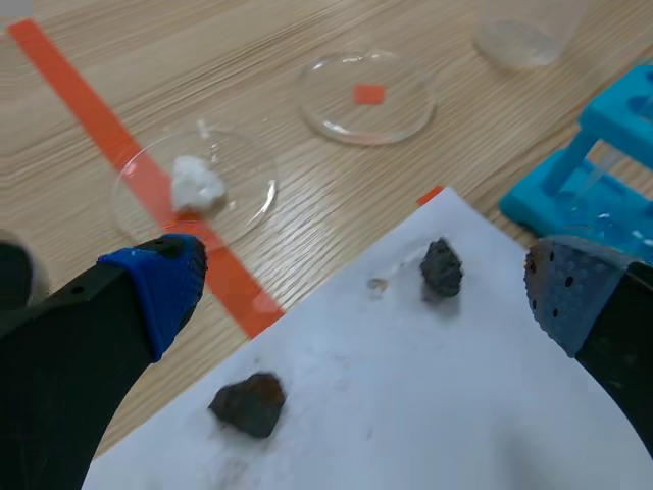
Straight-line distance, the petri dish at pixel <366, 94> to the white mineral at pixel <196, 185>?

133 mm

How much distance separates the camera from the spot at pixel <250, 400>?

149 mm

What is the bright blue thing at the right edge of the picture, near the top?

A plastic rack

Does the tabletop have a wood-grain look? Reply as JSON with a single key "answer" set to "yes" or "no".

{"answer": "yes"}

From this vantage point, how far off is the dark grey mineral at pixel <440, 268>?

182 mm

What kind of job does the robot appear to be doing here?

Sorting or handling rock samples

